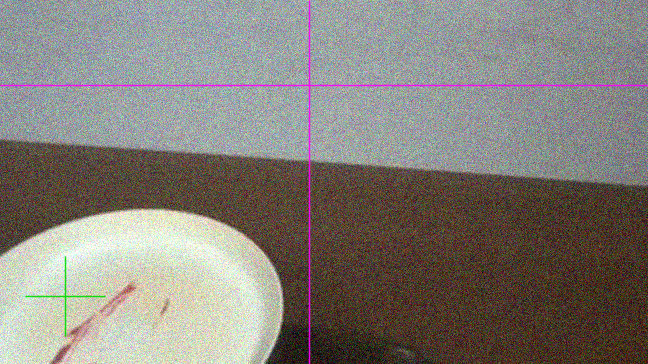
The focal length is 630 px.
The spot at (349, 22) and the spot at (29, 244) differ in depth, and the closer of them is the spot at (29, 244).
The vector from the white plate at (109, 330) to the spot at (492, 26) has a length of 0.42 meters.
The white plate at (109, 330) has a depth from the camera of 0.36 meters.
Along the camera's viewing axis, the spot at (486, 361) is 0.37 meters out.
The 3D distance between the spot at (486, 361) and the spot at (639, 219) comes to 0.26 meters.
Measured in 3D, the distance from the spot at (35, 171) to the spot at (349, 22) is 0.33 meters.
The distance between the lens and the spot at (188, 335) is 0.36 meters.
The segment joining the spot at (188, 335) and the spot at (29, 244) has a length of 0.12 meters.
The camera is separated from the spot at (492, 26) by 0.58 meters.
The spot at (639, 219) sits 0.55 meters from the camera.
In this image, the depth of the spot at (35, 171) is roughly 0.60 meters.
